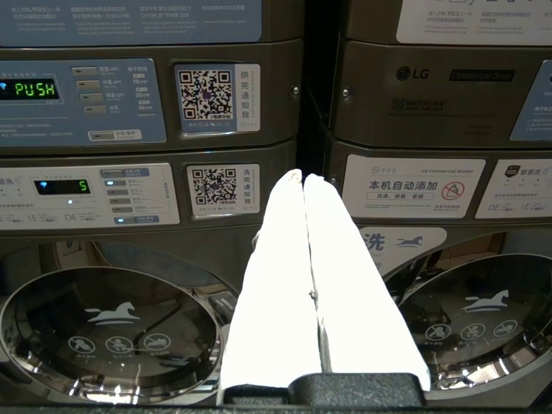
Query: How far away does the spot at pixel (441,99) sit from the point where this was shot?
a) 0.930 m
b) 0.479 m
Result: b)
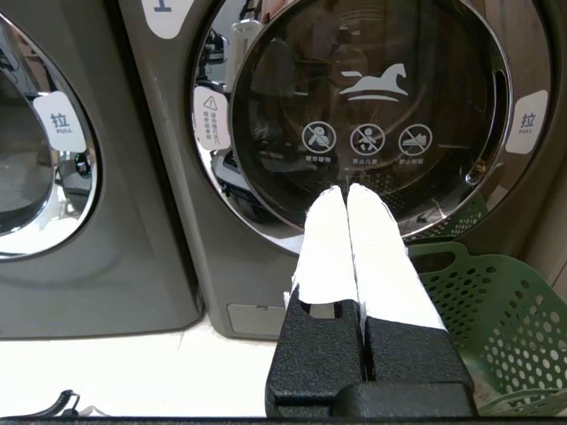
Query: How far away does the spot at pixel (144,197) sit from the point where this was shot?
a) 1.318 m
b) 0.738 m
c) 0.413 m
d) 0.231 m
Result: b)
